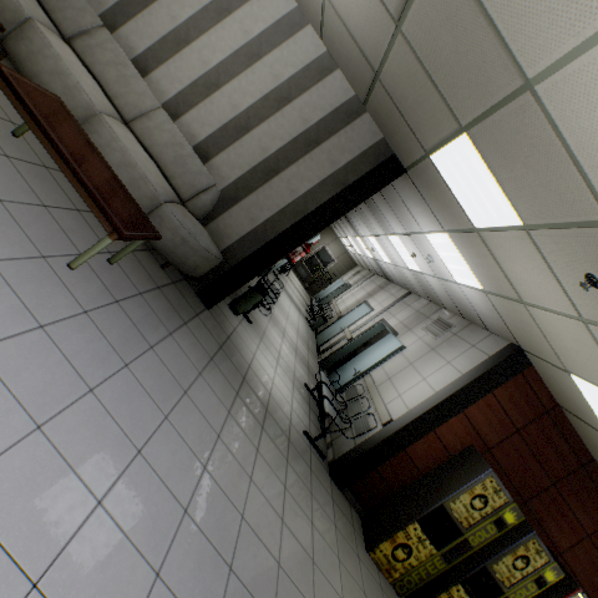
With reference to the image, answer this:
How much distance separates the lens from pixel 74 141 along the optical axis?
335 cm

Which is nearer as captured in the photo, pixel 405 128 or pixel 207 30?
pixel 405 128

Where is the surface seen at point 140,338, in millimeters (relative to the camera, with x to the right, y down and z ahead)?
(-1364, 327, 3519)

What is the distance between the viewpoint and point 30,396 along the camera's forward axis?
7.16 ft

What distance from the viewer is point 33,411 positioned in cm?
214

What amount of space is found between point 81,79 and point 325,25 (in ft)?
9.40

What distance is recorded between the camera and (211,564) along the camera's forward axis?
2638mm

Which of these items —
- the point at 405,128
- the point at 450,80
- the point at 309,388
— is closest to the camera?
the point at 450,80

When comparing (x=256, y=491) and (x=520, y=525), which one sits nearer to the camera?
(x=256, y=491)

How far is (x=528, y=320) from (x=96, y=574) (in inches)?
184

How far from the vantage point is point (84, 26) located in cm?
484

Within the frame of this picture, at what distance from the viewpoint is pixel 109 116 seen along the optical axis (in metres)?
4.62

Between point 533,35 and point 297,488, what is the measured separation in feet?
14.9

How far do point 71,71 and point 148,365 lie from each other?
11.4ft

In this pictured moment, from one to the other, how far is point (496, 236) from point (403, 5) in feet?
7.53

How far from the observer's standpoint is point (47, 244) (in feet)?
10.3

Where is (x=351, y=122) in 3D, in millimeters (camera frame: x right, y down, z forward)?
(712, -2358, 5163)

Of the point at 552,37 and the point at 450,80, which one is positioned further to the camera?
the point at 450,80

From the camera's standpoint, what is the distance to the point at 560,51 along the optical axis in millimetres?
1943

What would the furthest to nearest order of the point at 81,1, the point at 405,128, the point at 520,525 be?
the point at 520,525
the point at 81,1
the point at 405,128

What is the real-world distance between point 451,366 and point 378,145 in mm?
3640

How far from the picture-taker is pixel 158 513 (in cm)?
250

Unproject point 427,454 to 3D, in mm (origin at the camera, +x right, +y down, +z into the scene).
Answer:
(1882, 2232, 5851)
